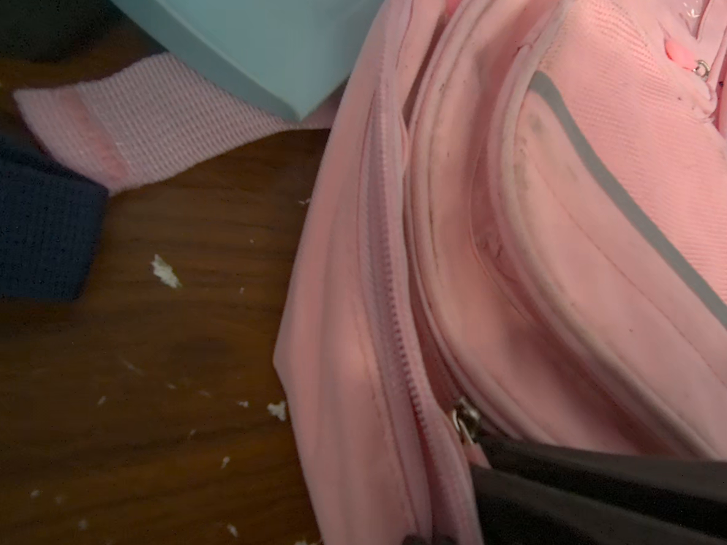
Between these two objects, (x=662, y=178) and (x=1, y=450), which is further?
(x=662, y=178)

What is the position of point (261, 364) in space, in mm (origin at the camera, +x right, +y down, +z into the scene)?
(-27, 24, 119)

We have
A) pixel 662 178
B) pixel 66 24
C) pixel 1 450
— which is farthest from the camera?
pixel 662 178

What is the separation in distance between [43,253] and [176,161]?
0.122 ft

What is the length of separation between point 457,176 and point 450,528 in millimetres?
77

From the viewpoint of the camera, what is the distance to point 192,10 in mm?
121

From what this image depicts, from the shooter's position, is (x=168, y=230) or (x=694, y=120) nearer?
(x=168, y=230)

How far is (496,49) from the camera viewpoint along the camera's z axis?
0.412ft

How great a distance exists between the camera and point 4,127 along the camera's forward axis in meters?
0.107

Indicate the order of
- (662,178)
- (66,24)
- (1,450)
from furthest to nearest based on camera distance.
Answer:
(662,178), (66,24), (1,450)

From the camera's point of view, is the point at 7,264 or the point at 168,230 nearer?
the point at 7,264

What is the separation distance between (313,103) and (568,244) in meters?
0.088

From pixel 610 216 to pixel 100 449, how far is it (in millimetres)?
152

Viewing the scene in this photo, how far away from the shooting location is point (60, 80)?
11.4 centimetres

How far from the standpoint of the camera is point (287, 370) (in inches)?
4.24

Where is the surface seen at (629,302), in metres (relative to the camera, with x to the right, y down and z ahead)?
(0.081, 0.009, 0.115)

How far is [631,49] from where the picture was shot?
0.508 ft

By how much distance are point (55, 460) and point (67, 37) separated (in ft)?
0.310

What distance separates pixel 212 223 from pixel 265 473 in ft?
0.214

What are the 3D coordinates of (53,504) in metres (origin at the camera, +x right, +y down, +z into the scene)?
(-0.064, 0.046, 0.095)

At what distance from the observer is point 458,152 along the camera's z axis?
11.0 cm

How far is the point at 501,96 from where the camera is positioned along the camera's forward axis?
0.387 feet

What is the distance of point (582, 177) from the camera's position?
0.124 m
